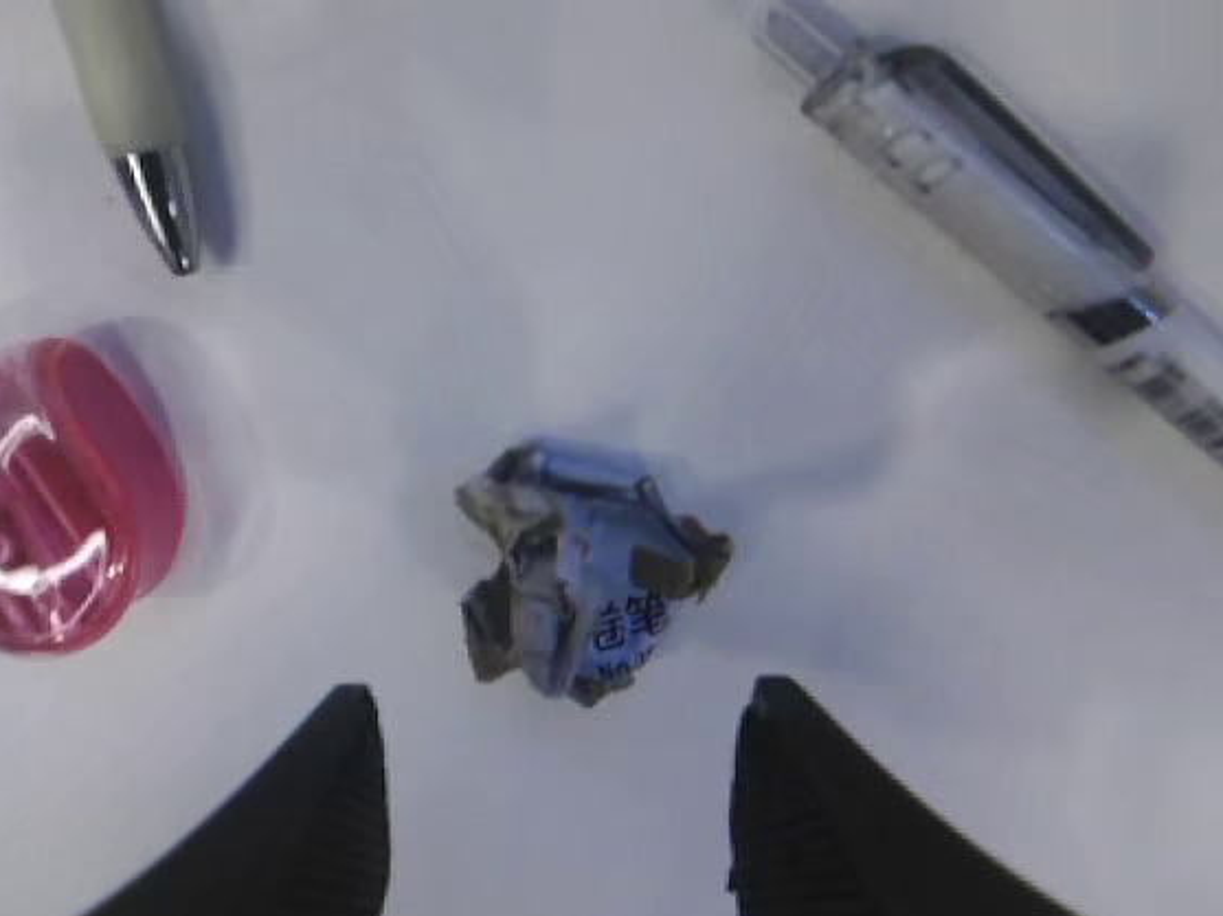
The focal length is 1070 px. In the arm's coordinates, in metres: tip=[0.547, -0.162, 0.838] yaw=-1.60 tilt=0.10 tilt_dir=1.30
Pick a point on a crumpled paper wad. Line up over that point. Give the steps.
Crumpled paper wad: pixel (585, 572)
Where the gripper would land: (562, 625)
Error right in the picture ≈ 0.002 m
Error up in the picture ≈ 0.004 m
Picture right, in the arm's axes = (cos(yaw), sin(yaw)) = (cos(-1.60), sin(-1.60)) = (-0.029, -1.000)
Picture up, in the arm's axes = (-sin(yaw), cos(yaw)) = (1.000, -0.029)
Move = error right × picture right + error up × picture up = 0.002 × (-0.029, -1.000) + 0.004 × (1.000, -0.029) = (0.004, -0.002) m
Goal = tip + move = (0.547, -0.162) + (0.004, -0.002) = (0.551, -0.164) m
Length of the move = √(0.004² + (-0.002)²) = 0.004 m
Lined up to begin with (within 0.02 m)? 0.004 < 0.02, so yes
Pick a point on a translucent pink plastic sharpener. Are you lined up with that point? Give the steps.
Translucent pink plastic sharpener: pixel (20, 517)
Where the gripper would land: (562, 625)
Error right in the picture ≈ -0.076 m
Error up in the picture ≈ 0.008 m
Picture right, in the arm's axes = (cos(yaw), sin(yaw)) = (cos(-1.60), sin(-1.60)) = (-0.029, -1.000)
Picture up, in the arm's axes = (-sin(yaw), cos(yaw)) = (1.000, -0.029)
Move = error right × picture right + error up × picture up = -0.076 × (-0.029, -1.000) + 0.008 × (1.000, -0.029) = (0.010, 0.076) m
Goal = tip + move = (0.547, -0.162) + (0.010, 0.076) = (0.557, -0.086) m
Length of the move = √(0.010² + 0.076²) = 0.077 m
Lined up (within 0.02 m)? 0.077 ≥ 0.02, so no
